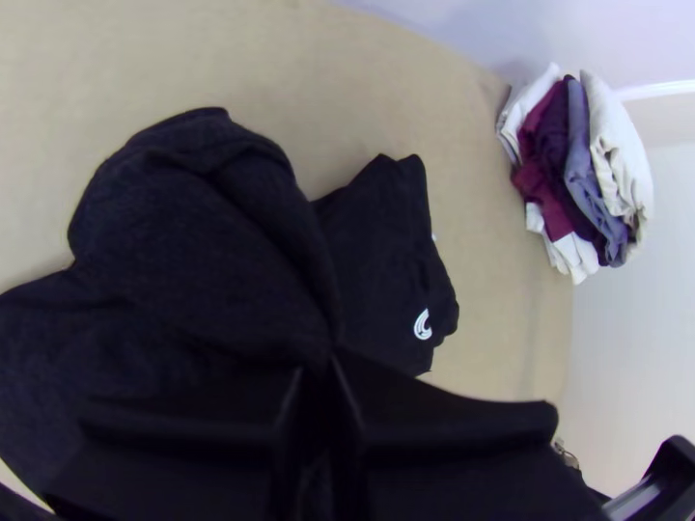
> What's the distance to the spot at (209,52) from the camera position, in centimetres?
Looks like 19.3 centimetres.
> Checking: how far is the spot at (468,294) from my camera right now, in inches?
Looks like 13.8 inches.
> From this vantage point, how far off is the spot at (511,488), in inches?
1.3 inches, roughly.
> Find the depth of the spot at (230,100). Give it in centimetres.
20.3 centimetres.
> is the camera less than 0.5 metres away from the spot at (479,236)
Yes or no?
yes
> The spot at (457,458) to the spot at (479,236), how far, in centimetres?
It comes to 35.5 centimetres.
